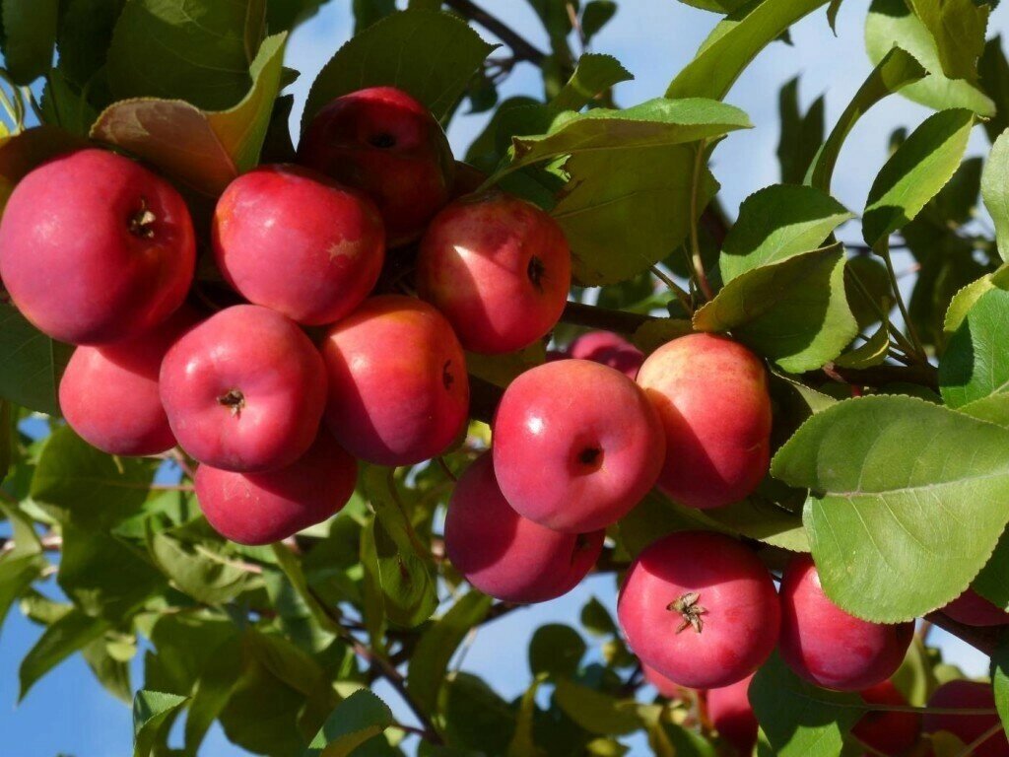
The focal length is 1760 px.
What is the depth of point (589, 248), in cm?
53.8
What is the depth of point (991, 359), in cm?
49.3
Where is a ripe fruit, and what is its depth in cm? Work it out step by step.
Location: (394, 381)
Opposite edges: (384, 297), (405, 464)
Size in the image = √((405 - 384)² + (464 - 297)²) = 168 px
Physical size ≈ 4.3 cm
Distance from the camera = focal length × physical size / size in the image = 1760 × 4.3 / 168 = 45.0 cm
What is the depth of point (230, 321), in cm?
44.0
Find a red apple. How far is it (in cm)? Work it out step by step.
Location: (710, 419)
Opposite edges: (697, 334), (722, 504)
Size in the image = √((722 - 697)² + (504 - 334)²) = 172 px
Physical size ≈ 4.6 cm
Distance from the camera = focal length × physical size / size in the image = 1760 × 4.6 / 172 = 47.1 cm
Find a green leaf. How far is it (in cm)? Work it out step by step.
Location: (630, 129)
Opposite edges: (514, 145), (745, 113)
Size in the image = √((745 - 514)² + (145 - 113)²) = 233 px
Physical size ≈ 6.0 cm
Distance from the camera = focal length × physical size / size in the image = 1760 × 6.0 / 233 = 45.3 cm
